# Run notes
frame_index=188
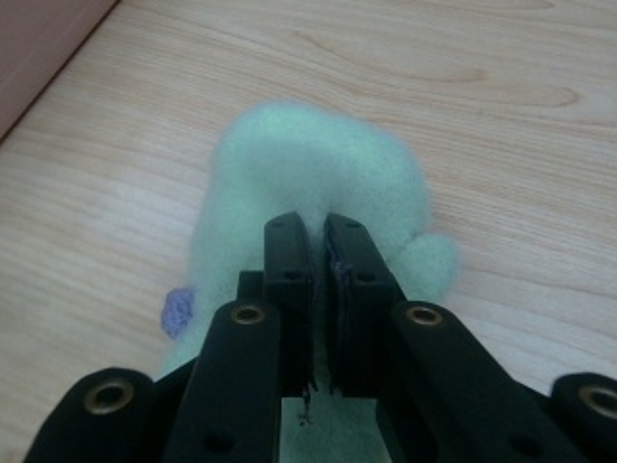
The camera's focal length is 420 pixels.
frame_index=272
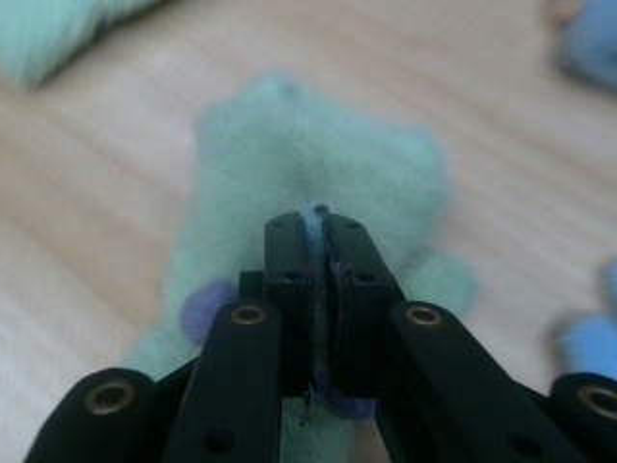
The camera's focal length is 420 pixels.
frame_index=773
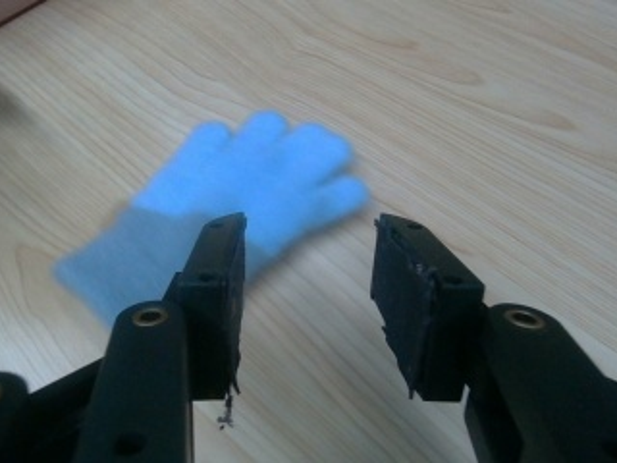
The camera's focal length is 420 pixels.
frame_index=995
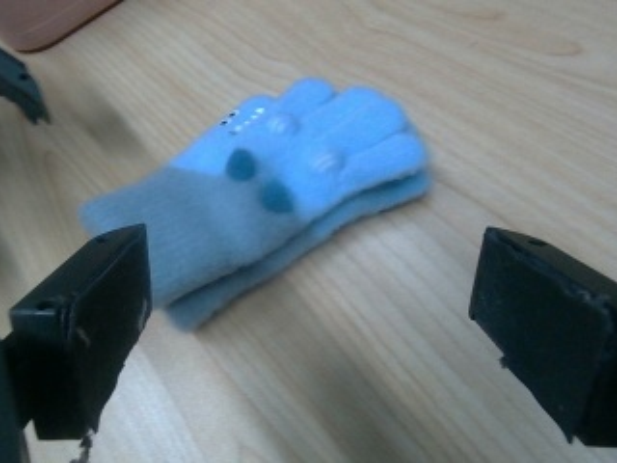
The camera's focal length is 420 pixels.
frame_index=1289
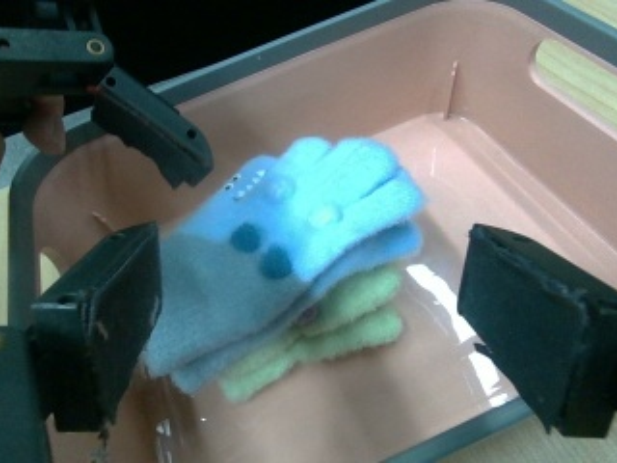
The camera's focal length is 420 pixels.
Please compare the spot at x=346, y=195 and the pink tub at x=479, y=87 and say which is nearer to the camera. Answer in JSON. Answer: {"estimate": "spot at x=346, y=195"}
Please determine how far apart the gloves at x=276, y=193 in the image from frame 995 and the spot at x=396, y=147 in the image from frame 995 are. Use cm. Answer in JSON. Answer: {"estimate_cm": 5.0}
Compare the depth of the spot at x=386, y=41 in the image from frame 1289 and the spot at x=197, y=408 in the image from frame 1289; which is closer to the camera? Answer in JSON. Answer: {"estimate": "spot at x=197, y=408 in the image from frame 1289"}
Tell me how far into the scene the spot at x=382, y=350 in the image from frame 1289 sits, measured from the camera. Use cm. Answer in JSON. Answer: {"estimate_cm": 20.7}
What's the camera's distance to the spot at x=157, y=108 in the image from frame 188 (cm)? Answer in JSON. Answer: {"estimate_cm": 20.1}
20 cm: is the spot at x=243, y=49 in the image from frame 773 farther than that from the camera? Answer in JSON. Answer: {"estimate": true}
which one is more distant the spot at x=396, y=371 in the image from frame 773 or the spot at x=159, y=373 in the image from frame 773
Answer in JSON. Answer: {"estimate": "spot at x=396, y=371 in the image from frame 773"}
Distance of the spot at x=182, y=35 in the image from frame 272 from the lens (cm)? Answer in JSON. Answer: {"estimate_cm": 15.5}
